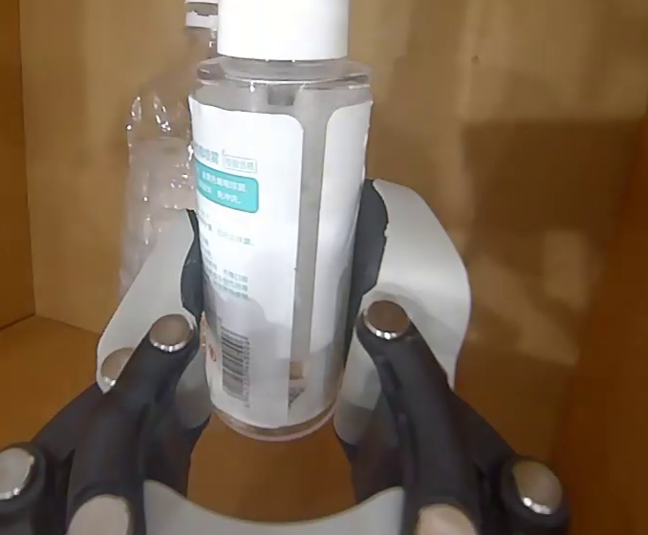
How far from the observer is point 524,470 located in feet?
0.223

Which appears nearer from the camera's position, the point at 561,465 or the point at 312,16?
the point at 312,16

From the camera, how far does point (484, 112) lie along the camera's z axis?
0.171 meters

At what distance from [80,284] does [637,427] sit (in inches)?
10.08

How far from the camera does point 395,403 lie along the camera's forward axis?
0.075 meters

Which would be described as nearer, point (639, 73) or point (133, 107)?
point (639, 73)

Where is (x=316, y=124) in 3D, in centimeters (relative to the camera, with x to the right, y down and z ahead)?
(-0.2, -2.5, 7.9)

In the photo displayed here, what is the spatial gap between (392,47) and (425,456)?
154mm

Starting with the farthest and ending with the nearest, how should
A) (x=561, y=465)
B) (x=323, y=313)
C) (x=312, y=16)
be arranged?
(x=561, y=465) > (x=323, y=313) > (x=312, y=16)

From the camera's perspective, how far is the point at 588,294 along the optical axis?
7.10 inches

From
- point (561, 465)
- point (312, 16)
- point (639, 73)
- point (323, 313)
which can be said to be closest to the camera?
point (312, 16)

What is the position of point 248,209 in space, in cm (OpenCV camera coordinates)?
(-1.5, -1.1, 8.6)

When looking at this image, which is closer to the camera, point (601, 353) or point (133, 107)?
point (601, 353)

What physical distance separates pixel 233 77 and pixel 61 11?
19.1cm

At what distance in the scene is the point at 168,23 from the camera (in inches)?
7.57

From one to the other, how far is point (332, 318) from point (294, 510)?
0.099 metres

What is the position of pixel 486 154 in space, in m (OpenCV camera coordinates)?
(0.061, -0.043, 0.175)

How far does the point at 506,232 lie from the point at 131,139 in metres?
0.173

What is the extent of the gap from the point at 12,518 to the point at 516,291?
0.175 meters

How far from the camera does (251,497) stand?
0.171 m

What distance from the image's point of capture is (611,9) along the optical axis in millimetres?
150

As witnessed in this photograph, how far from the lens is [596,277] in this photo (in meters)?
0.177

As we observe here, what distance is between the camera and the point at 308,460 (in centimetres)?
18.9
